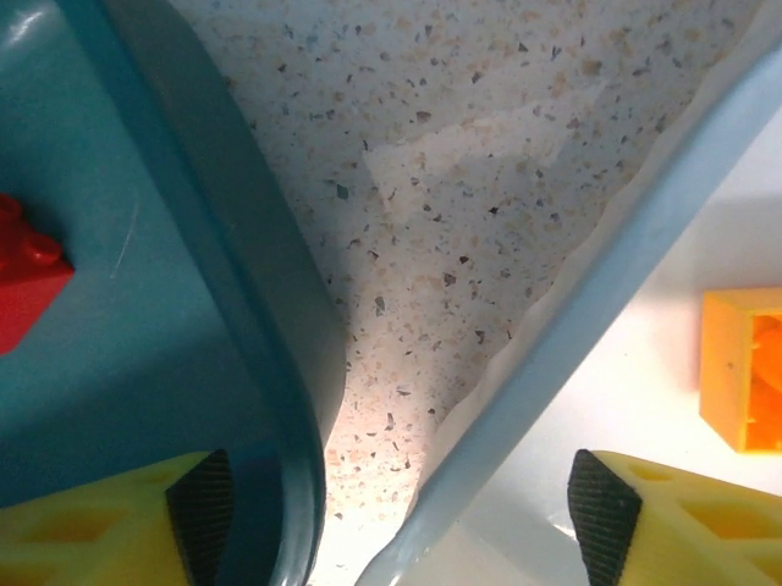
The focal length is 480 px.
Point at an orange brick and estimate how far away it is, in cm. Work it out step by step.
Location: (742, 370)
Opposite edges: (740, 288), (740, 452)
Span in the image = 452 - 288 = 164 px
Real span: about 3.7 cm
Distance = focal length * real span / span in the image = 480 * 3.7 / 164 = 10.8 cm
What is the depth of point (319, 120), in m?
0.122
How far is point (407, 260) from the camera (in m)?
0.126
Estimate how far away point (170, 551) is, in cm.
6.9
